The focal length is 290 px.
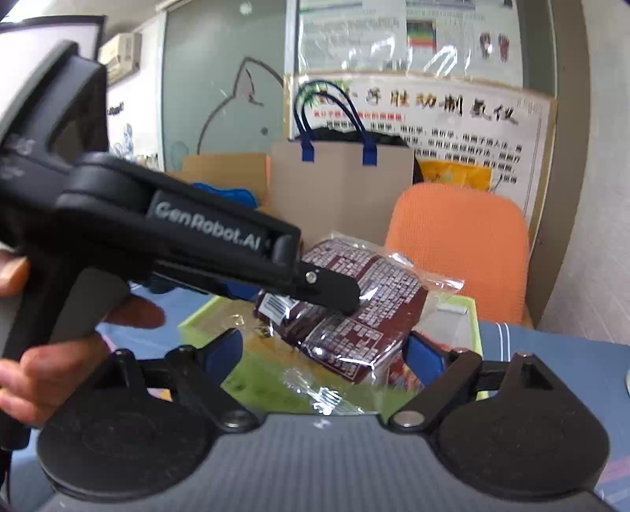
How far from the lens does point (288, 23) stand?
2.846 ft

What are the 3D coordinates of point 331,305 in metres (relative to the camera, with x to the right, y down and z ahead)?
(0.003, 0.019, 0.133)

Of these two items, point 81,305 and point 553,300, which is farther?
point 553,300

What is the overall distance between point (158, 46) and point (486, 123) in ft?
5.735

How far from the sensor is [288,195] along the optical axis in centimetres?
88.0

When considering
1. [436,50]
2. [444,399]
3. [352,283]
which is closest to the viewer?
[444,399]

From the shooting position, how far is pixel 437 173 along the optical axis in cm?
89.3

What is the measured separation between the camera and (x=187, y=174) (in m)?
0.943

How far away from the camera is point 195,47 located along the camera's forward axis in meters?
1.087

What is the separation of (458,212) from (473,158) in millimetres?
361

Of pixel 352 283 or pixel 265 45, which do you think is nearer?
pixel 352 283

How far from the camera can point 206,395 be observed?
6.3cm

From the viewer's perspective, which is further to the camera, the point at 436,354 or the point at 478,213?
the point at 478,213

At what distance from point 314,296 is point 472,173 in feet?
3.080

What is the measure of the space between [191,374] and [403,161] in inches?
31.14

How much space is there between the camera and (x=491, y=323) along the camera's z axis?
404 millimetres

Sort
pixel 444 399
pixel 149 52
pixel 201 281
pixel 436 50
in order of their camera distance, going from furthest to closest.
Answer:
pixel 149 52, pixel 436 50, pixel 201 281, pixel 444 399

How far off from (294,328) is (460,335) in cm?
25.3

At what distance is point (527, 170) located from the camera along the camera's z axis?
2.582 ft

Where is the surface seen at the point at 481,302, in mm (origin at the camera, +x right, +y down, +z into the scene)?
(373, 92, 627)

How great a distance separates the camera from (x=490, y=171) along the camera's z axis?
0.842 m

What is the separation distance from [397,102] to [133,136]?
5.515 feet

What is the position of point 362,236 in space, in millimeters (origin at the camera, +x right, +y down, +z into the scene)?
(110, -81, 849)
